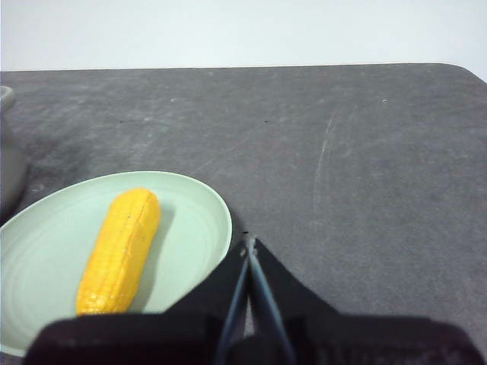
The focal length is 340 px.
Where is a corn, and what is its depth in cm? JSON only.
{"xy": [109, 284], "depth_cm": 22.6}
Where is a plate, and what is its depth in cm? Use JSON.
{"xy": [48, 239], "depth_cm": 30.9}
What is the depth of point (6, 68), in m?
0.82
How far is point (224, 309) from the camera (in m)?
0.08
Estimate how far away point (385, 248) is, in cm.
29.0
